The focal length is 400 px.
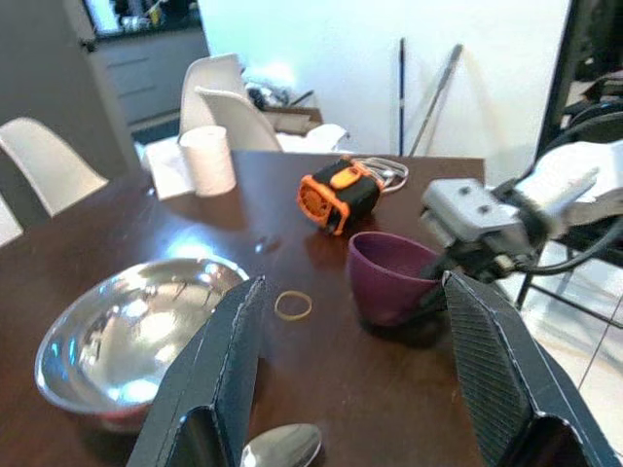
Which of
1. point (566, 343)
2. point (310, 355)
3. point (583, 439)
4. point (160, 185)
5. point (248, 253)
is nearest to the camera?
point (583, 439)

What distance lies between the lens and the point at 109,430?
28.1 cm

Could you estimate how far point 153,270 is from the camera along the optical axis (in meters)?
0.391

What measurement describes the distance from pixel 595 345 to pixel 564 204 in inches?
37.56

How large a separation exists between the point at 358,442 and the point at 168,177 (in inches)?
22.16

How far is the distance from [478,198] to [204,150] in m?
0.455

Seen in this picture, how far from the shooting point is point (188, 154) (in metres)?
0.626

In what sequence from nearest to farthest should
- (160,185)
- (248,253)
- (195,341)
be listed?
(195,341)
(248,253)
(160,185)

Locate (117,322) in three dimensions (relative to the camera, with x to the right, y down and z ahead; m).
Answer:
(-0.183, 0.083, 0.360)

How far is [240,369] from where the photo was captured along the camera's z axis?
0.083 metres

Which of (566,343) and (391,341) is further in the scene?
(566,343)

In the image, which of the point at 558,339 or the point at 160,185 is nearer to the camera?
the point at 160,185

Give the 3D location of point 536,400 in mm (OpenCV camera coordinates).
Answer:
(37, 28, 65)

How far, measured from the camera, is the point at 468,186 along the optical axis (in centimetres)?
30.7

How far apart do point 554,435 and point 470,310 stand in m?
0.031

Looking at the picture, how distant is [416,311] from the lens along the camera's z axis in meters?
0.347

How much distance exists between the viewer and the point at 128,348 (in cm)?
35.0

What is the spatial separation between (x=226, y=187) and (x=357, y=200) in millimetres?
279

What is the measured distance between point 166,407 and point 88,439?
329 mm

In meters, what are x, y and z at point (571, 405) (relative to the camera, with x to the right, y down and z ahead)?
(0.042, 0.029, 0.065)

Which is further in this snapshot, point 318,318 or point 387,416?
point 318,318

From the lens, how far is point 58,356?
320 millimetres

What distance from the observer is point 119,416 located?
27.0 cm
